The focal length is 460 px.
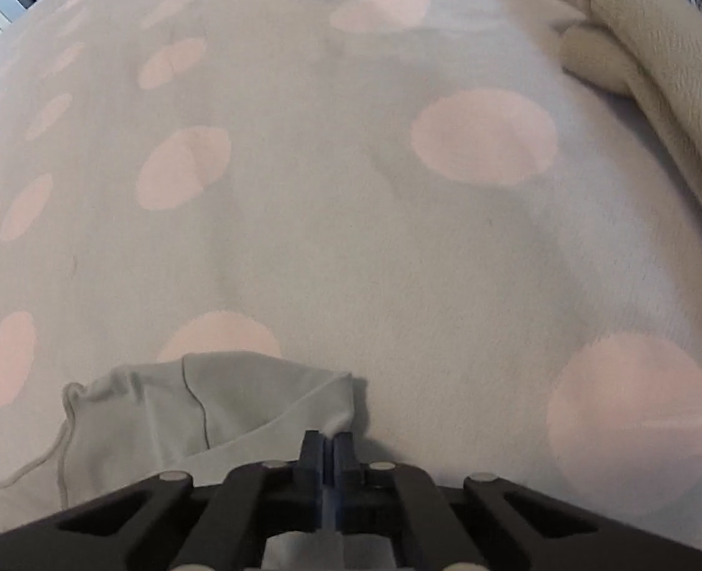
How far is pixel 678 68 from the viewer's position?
0.133 metres

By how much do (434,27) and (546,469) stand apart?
267 mm

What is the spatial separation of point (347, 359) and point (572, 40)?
0.664 feet

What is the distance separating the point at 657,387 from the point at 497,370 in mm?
66

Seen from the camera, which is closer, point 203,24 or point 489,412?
point 489,412

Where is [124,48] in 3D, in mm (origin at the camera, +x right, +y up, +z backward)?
(-240, 266, -420)

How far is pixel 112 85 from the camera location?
0.383 m

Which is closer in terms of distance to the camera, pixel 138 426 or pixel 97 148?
pixel 138 426

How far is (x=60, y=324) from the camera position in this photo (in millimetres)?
257

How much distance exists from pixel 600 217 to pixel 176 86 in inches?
12.46

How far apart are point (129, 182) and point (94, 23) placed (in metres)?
0.435

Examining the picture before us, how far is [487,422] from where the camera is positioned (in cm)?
16.3

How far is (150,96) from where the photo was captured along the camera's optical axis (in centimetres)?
34.3

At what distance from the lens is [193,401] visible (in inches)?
6.85

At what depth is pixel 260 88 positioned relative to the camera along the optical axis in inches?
11.57

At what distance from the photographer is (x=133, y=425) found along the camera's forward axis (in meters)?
0.200

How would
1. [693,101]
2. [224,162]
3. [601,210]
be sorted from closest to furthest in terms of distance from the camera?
[693,101] < [601,210] < [224,162]

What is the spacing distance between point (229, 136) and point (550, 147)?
0.189 metres

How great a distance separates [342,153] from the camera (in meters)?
0.243

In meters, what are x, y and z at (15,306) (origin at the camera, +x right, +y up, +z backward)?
(-0.247, -0.009, -0.282)

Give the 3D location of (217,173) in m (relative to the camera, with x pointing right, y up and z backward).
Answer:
(-0.078, 0.068, -0.266)

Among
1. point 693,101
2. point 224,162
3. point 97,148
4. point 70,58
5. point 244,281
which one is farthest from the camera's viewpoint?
point 70,58

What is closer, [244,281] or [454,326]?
[454,326]
